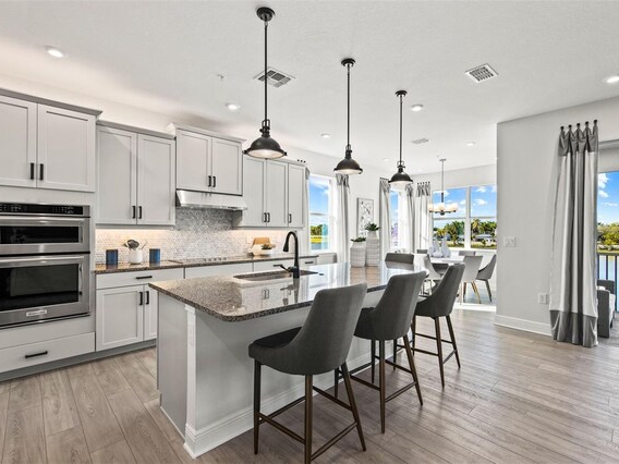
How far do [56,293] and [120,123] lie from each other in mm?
1998

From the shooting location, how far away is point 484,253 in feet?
24.4

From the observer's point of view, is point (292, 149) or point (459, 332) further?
point (292, 149)

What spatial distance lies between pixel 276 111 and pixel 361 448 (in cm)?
375

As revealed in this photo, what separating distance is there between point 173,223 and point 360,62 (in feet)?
9.42

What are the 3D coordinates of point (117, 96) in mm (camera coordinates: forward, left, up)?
(3814, 2212, 1568)

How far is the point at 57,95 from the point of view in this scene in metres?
3.62

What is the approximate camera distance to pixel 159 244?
4.29 m

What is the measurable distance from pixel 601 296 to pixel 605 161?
269 centimetres

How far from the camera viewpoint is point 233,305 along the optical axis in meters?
1.72

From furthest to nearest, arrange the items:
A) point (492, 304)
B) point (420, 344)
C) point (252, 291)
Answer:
point (492, 304) → point (420, 344) → point (252, 291)

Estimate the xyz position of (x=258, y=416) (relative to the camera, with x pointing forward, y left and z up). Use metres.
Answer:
(1.91, 0.29, -1.09)

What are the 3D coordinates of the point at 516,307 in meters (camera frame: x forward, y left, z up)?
(4.29, -2.84, -1.04)

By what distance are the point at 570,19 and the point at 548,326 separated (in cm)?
346

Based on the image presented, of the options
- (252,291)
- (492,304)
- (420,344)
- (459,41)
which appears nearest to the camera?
(252,291)

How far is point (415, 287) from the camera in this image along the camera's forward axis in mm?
2203

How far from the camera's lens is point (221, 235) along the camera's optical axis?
16.1ft

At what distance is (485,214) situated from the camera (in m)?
7.51

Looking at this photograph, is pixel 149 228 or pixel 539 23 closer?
pixel 539 23

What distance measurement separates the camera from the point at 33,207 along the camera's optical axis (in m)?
3.06

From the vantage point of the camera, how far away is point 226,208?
454 cm

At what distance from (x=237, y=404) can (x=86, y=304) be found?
214cm

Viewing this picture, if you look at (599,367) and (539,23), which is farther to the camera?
(599,367)
